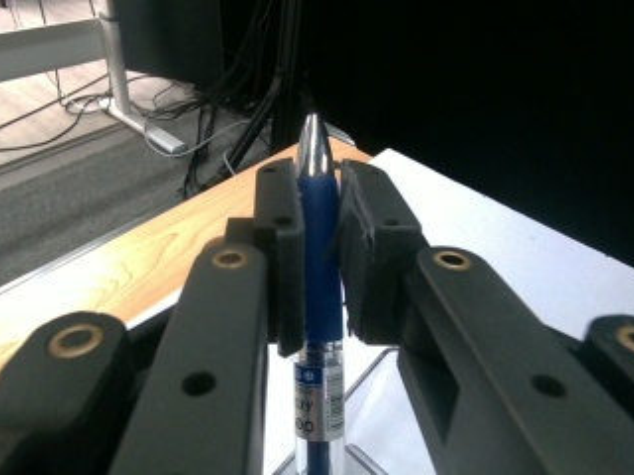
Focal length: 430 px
Depth reading at the point at (589, 90)? Report lengths in millimeters. Tell me briefly.
Answer: 884 mm.
Any idea how far the point at (240, 264) is from the point at (589, 90)? Report lengths in millimeters. Tell me briefly.
Answer: Estimated: 1023 mm.
whats closer to the camera the point at (14, 198) or the point at (276, 66)
Tell me briefly.
Answer: Pretty sure it's the point at (14, 198).
